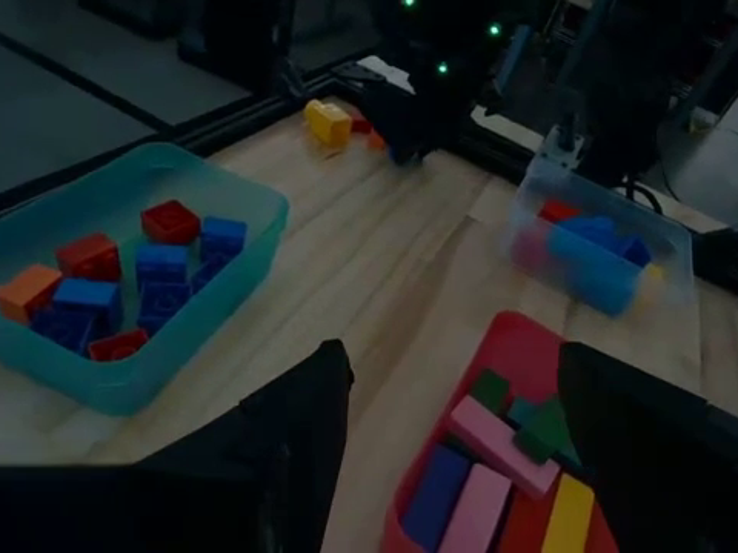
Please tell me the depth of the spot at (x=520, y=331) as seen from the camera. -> Around 13.9 inches.
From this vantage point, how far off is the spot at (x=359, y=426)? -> Somewhere near 13.2 inches.
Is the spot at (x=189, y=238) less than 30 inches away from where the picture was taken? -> Yes
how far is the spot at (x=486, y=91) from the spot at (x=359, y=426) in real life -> Around 15.6 inches.
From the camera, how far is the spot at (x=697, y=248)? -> I'd say 22.1 inches.
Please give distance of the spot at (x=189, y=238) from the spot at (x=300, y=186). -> Looks like 5.6 inches.
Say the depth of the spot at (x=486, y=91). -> About 21.4 inches from the camera.
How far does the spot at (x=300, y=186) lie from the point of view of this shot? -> Depth: 20.3 inches.
